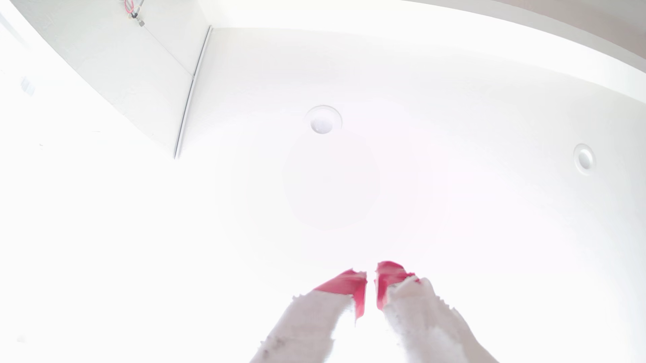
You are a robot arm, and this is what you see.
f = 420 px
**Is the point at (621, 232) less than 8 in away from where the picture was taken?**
No.

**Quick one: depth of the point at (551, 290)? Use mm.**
426

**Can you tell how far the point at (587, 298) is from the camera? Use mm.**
425

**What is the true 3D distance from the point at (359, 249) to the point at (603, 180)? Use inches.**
14

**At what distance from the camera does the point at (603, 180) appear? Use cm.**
46

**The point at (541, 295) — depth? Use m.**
0.42

